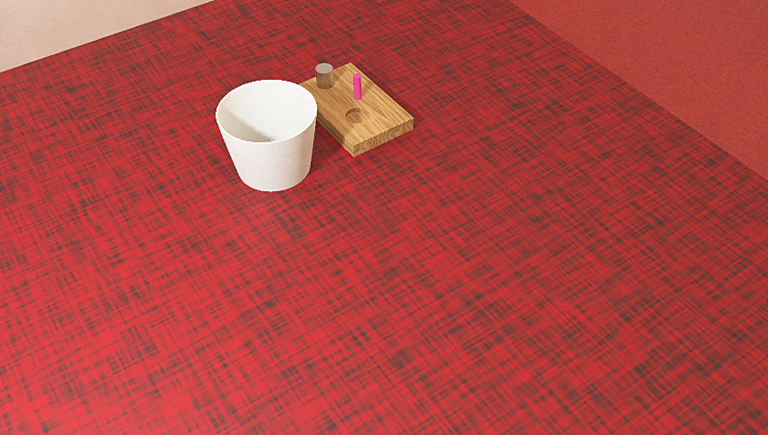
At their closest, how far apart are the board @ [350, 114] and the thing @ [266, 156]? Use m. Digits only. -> 0.029
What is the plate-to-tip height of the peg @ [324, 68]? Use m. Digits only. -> 0.018
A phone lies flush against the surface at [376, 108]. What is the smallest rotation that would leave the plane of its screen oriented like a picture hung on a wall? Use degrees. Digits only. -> 90
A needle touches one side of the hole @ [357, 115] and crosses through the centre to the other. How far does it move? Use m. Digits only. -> 0.022
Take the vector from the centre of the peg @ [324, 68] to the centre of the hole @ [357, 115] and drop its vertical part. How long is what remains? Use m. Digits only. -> 0.057
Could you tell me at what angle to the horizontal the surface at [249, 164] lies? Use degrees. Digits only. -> 81
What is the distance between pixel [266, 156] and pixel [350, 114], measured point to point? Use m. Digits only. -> 0.123
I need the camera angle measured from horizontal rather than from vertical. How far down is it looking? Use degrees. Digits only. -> 47
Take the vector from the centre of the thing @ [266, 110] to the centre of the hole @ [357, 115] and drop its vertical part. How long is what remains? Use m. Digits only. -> 0.089
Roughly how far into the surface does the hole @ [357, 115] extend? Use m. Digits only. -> 0.004
